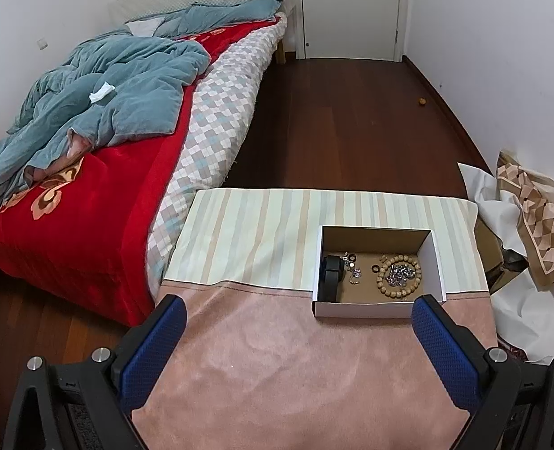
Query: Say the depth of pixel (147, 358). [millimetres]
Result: 78
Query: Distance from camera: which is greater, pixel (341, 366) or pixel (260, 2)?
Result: pixel (260, 2)
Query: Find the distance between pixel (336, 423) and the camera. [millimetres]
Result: 297
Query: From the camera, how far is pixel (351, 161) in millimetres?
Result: 1235
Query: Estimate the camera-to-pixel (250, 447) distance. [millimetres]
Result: 286
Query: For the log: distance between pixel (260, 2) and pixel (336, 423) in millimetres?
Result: 2129
